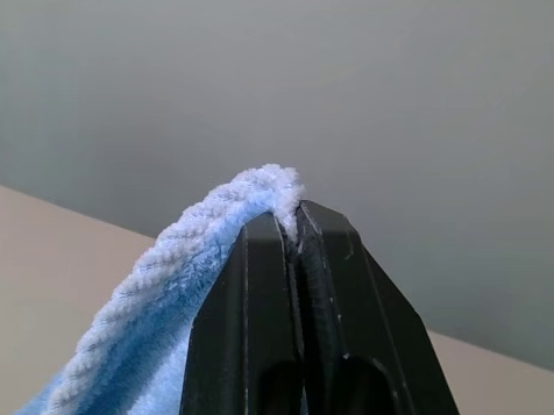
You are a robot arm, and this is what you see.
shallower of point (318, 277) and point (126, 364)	point (318, 277)
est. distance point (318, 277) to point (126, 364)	5 cm
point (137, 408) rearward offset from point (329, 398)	3 cm
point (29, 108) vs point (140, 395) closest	point (140, 395)
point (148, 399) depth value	9 cm
